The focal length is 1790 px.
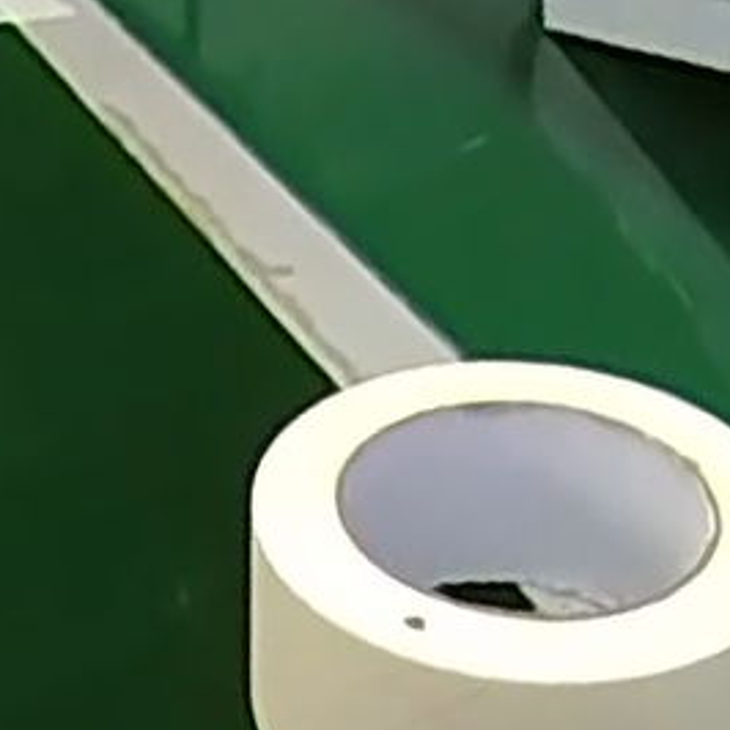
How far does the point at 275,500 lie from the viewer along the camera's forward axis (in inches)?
14.42

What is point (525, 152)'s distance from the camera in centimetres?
187.3

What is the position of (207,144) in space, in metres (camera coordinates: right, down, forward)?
(-0.055, -0.077, 0.628)

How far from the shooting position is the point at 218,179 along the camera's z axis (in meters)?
0.606

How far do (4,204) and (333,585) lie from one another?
0.299m

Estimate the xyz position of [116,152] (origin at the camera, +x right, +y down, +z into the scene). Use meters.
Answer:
(-0.088, -0.075, 0.636)

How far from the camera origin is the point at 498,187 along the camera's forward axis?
1916 mm

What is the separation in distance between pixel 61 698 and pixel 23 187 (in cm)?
27.3

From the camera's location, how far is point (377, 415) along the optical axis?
0.392 metres

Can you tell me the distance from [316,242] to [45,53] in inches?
8.73

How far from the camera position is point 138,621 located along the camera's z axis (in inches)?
15.57

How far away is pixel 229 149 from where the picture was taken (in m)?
0.611

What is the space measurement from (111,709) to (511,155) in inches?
60.59

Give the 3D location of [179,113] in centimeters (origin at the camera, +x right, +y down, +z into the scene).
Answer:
(-6.7, -9.1, 64.9)

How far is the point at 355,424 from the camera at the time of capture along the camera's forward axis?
0.388 m

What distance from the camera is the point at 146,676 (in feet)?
1.257

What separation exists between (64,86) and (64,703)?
1.182ft
